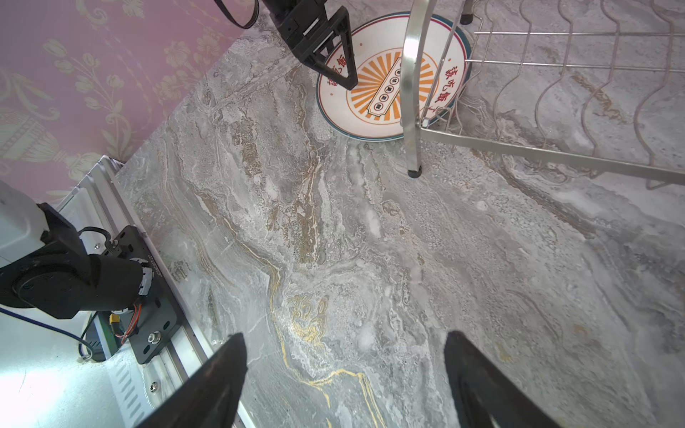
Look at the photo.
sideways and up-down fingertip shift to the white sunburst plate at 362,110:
right 2.5cm / up 5.4cm
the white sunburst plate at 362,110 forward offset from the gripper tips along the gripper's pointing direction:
29.5cm
